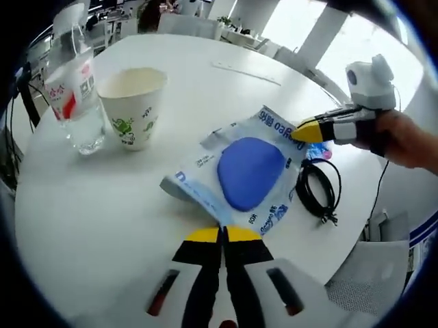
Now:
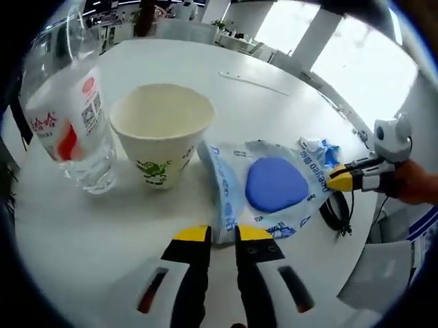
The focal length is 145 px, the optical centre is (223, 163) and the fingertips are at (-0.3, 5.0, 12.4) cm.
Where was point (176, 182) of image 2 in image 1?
[146, 143]
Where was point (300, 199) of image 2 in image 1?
[276, 177]
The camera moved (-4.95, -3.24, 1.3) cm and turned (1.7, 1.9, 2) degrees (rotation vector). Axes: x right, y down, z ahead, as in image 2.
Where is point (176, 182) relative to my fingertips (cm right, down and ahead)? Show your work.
In image 1: (146, 143)
Lens distortion: too large to triangulate
Depth ≈ 13.4 cm
Right of the camera ≈ -4.6 cm
Down from the camera ≈ 1.8 cm
From the fingertips = (right, down, depth) − fingertips = (-4.6, 1.8, 13.4) − (-0.3, 5.0, 12.4) = (-4.3, -3.2, 1.0) cm
Would closing now pinch that exact spot? no
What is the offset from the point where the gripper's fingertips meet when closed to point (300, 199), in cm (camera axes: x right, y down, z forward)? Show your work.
In image 1: (276, 177)
Lens distortion: too large to triangulate
Depth ≈ 17.2 cm
Right of the camera ≈ 10.5 cm
Down from the camera ≈ 4.9 cm
From the fingertips = (right, down, depth) − fingertips = (10.5, 4.9, 17.2) − (-0.3, 5.0, 12.4) = (10.8, -0.1, 4.8) cm
Would closing now pinch that exact spot? no
